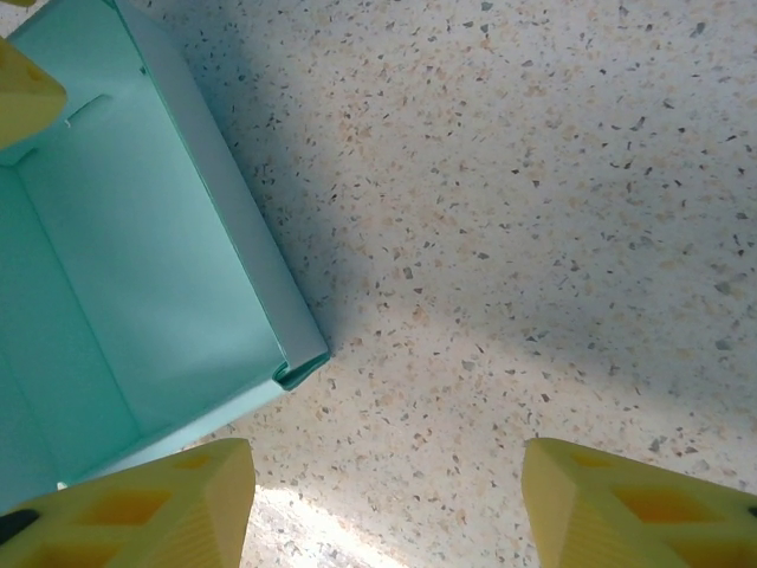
For alignment with the pale light-blue thin-card paper box @ (156,320), the direction of travel is left.
